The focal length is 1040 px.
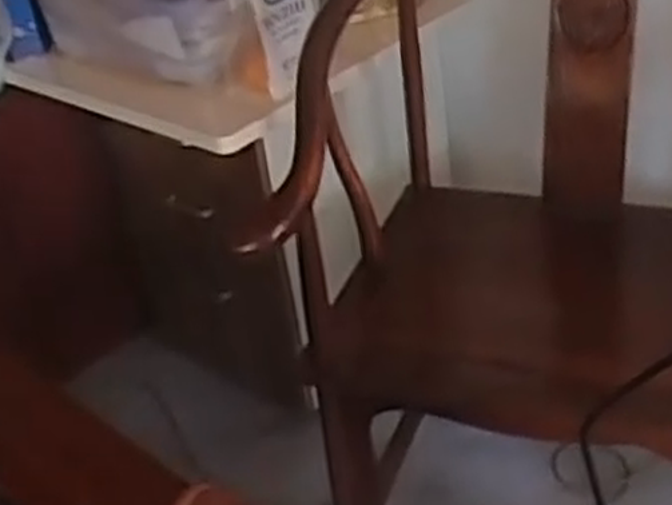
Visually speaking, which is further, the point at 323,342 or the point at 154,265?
the point at 154,265

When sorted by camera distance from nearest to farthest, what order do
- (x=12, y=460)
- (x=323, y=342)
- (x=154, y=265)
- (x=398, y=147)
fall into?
(x=12, y=460), (x=323, y=342), (x=398, y=147), (x=154, y=265)

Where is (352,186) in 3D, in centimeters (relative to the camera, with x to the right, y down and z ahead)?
(2.3, -9.4, 148.7)

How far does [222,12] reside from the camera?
1518mm

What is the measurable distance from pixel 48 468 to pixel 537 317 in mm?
759

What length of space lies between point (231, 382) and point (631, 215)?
893 mm

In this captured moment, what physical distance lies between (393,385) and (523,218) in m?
0.381

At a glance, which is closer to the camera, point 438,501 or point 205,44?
point 205,44

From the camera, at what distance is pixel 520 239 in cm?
152.7

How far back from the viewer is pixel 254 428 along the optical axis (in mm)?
2073

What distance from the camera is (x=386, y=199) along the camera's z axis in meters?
1.766

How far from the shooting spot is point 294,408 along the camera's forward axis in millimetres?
2049

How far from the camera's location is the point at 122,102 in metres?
1.608

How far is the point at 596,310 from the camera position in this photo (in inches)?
57.60

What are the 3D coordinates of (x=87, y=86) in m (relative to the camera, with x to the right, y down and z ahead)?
(-0.379, -0.256, 1.643)

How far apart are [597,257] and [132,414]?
3.370 ft

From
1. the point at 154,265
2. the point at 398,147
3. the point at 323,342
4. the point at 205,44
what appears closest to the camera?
the point at 323,342

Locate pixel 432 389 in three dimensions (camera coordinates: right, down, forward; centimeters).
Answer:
(12.2, 17.4, 131.9)

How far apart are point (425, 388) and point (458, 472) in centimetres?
51.0

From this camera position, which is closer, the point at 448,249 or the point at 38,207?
the point at 448,249

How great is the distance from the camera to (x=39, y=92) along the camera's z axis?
1.712m

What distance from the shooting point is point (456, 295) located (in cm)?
146.7

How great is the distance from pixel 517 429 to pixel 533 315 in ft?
0.638
